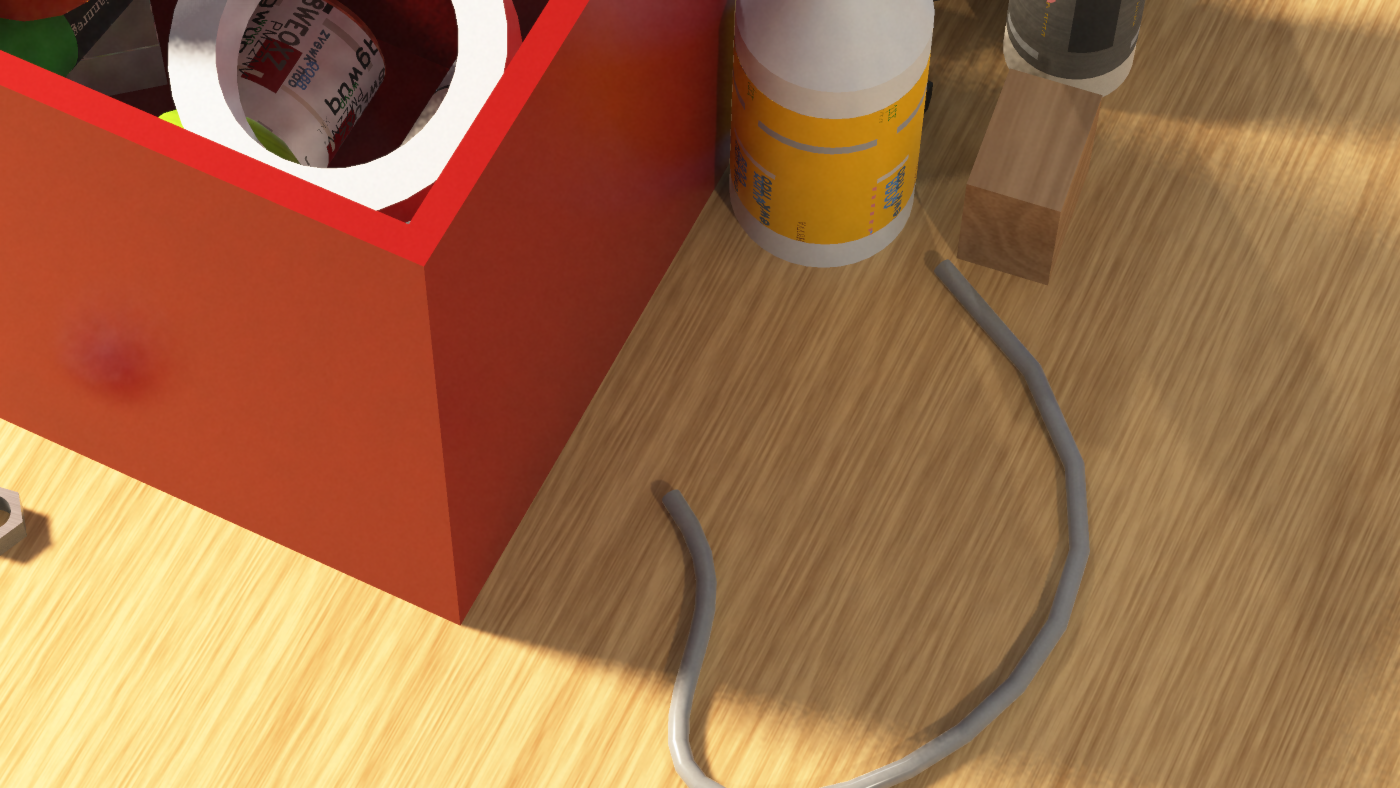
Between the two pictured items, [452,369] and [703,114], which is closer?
[452,369]

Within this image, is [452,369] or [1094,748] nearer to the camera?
[452,369]

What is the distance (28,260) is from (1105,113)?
1.291 ft

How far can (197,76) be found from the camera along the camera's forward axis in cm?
111.8

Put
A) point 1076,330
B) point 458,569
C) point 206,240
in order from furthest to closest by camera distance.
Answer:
point 1076,330
point 458,569
point 206,240

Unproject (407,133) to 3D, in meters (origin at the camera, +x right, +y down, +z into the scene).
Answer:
(-0.102, -0.091, 1.277)

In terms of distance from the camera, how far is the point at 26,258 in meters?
1.109

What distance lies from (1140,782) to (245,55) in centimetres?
38.2

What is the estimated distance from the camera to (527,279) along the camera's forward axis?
3.595 feet

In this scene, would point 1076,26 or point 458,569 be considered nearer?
point 458,569

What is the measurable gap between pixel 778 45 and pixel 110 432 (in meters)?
0.250

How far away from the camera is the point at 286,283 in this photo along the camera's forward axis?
1042 millimetres

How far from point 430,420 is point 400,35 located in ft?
0.839

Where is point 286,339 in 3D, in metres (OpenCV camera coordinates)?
(-0.121, -0.016, 1.072)

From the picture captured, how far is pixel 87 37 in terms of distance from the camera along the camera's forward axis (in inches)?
48.39

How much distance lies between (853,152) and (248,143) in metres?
0.204

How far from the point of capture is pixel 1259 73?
1298 mm

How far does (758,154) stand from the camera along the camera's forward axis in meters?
1.213

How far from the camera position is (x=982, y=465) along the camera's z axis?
1.217m

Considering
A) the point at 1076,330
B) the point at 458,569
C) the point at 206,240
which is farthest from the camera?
the point at 1076,330

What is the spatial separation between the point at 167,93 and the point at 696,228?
193mm

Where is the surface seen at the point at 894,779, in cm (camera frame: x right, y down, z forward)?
(6.1, 12.1, 115.5)

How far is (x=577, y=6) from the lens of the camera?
1039 mm
